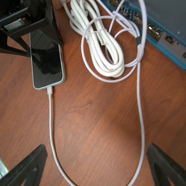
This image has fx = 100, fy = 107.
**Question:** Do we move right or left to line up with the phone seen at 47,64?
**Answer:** left

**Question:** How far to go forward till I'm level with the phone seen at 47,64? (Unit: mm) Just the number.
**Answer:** 165

